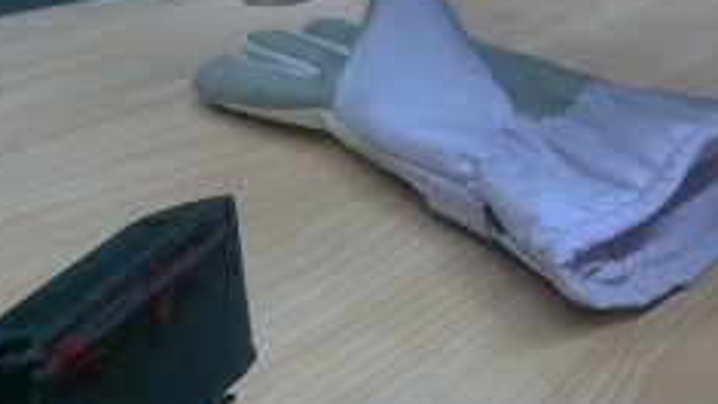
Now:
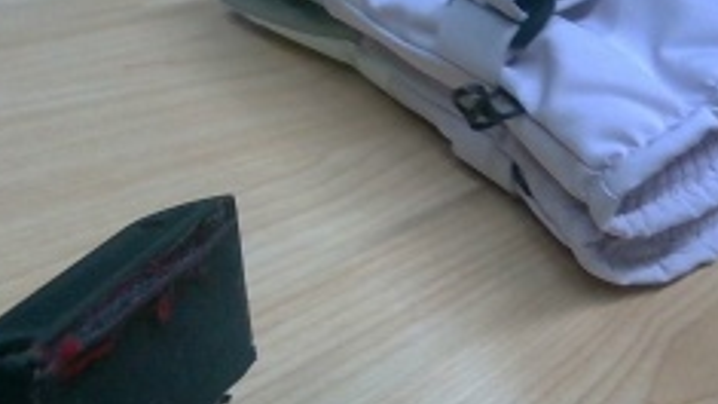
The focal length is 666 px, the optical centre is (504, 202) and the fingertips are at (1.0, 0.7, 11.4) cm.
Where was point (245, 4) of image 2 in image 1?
[222, 94]
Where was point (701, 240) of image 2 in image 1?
[676, 265]
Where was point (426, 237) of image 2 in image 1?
[408, 292]
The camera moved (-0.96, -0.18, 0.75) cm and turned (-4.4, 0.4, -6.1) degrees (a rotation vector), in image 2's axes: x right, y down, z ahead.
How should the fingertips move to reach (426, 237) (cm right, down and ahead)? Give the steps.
Same point in image 1: (408, 292)
Lens distortion: small
Without the rotation = (408, 292) rotated by (4.4, -0.4, 6.1) degrees = (398, 230)
Shift in x = 398 − 426 = -28 px
Pixels from centre = 398 − 504 = -106 px
Depth = (focal length × move right − pixels from centre × move ahead) ÷ shift = (666 × (-0.96) − (-106) × 0.75) ÷ (-28) = (-639.36 − (-79.5)) ÷ (-28) = -559.86 ÷ (-28) = 20.0 cm
Right of the camera = (x − centre x) × depth ÷ focal length = (426 − 504) × 20.0 ÷ 666 = -2.3 cm
Down from the camera = (y − centre y) × depth ÷ focal length = (237 − 202) × 20.0 ÷ 666 = 1.1 cm
Offset = (right, down, depth) − fingertips = (-2.3, 1.1, 20.0) − (1.0, 0.7, 11.4) = (-3.3, 0.4, 8.6) cm
Between the fingers? no
